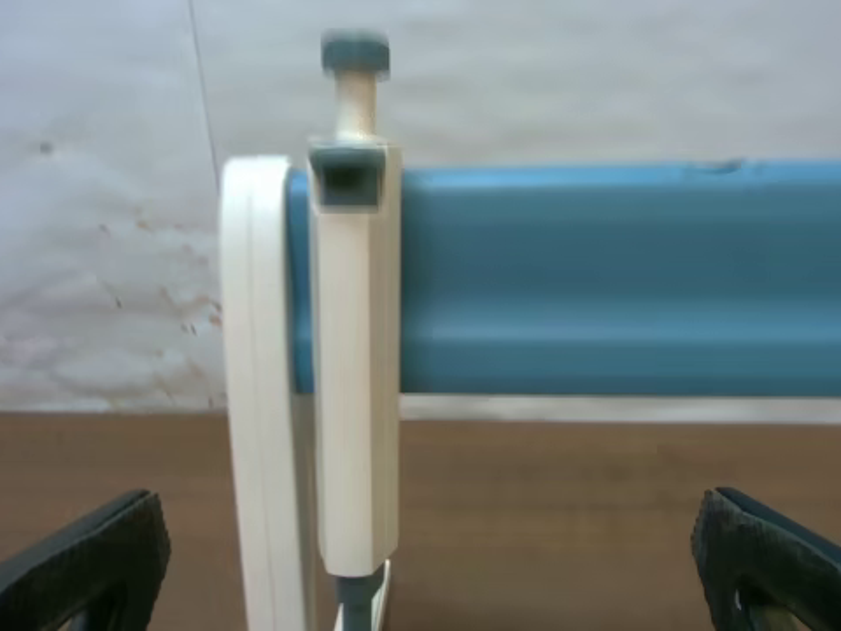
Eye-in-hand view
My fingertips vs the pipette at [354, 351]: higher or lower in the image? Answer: lower
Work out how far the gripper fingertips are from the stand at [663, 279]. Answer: 10.8 cm
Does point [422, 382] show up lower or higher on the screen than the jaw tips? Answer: higher
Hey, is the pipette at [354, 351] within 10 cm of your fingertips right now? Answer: yes
